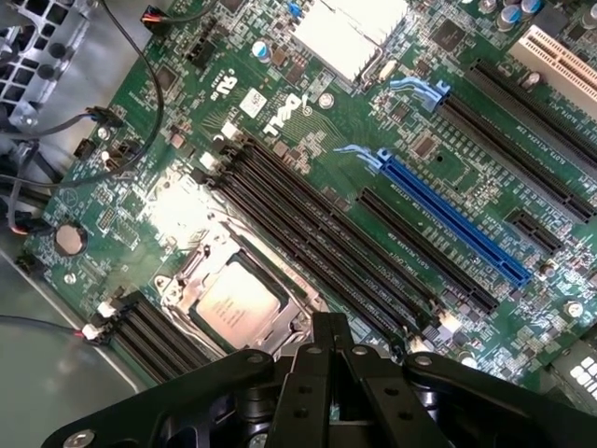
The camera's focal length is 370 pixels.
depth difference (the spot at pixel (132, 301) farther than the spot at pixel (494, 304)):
5 cm
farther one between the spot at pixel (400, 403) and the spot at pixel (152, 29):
the spot at pixel (152, 29)
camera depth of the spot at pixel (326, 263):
20 cm
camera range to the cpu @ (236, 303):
21 cm
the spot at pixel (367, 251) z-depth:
20 cm
